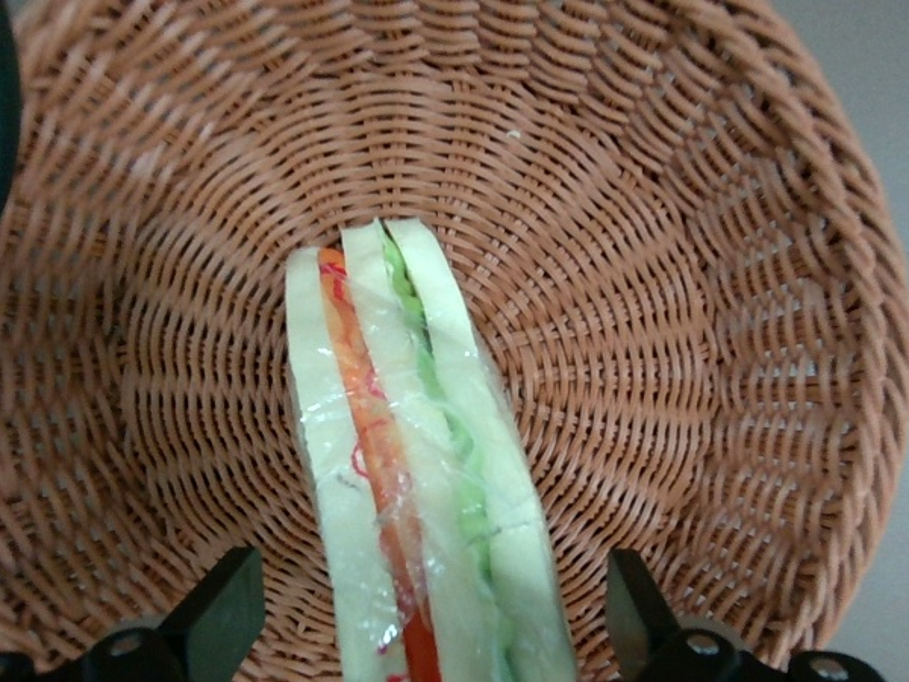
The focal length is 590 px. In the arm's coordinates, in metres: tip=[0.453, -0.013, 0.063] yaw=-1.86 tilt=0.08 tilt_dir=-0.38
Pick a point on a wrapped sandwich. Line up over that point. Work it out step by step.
Wrapped sandwich: pixel (426, 500)
Where the gripper would land: (439, 559)
Offset right in the image: about -0.001 m
Offset up in the image: about 0.027 m
Image right, in the arm's axes = (cos(yaw), sin(yaw)) = (cos(-1.86), sin(-1.86)) = (-0.285, -0.958)
Image up, in the arm's axes = (-sin(yaw), cos(yaw)) = (0.958, -0.285)
Move = offset right * image right + offset up * image up = -0.001 * (-0.285, -0.958) + 0.027 * (0.958, -0.285) = (0.026, -0.007) m
Goal = tip + move = (0.453, -0.013) + (0.026, -0.007) = (0.479, -0.020) m
Length of the move = sqrt(0.026^2 + (-0.007)^2) = 0.027 m
Lined up before the move (within 0.02 m)? 0.027 >= 0.02, so no
